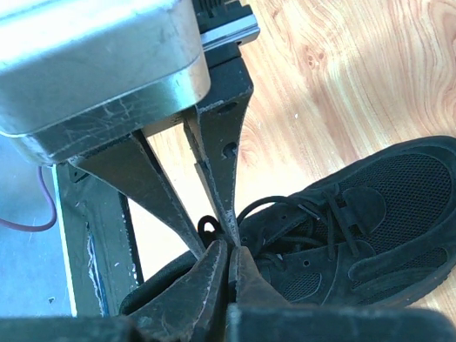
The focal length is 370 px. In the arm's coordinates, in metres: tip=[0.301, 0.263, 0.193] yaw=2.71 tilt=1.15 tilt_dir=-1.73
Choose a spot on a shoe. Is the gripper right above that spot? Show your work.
Shoe: pixel (360, 242)
Spot straight below the gripper: (318, 261)
Error right in the image ≈ 0.025 m
Error up in the image ≈ 0.010 m
Image right, in the arm's axes = (cos(yaw), sin(yaw)) = (cos(2.71), sin(2.71)) = (-0.908, 0.418)
Image up, in the arm's axes = (-sin(yaw), cos(yaw)) = (-0.418, -0.908)
Move = error right × image right + error up × image up = 0.025 × (-0.908, 0.418) + 0.010 × (-0.418, -0.908) = (-0.027, 0.001) m
Target = tip + move = (0.301, 0.263) + (-0.027, 0.001) = (0.274, 0.264) m
Distance to move = √((-0.027)² + 0.001²) = 0.027 m
Lined up (within 0.02 m)? 0.027 ≥ 0.02, so no
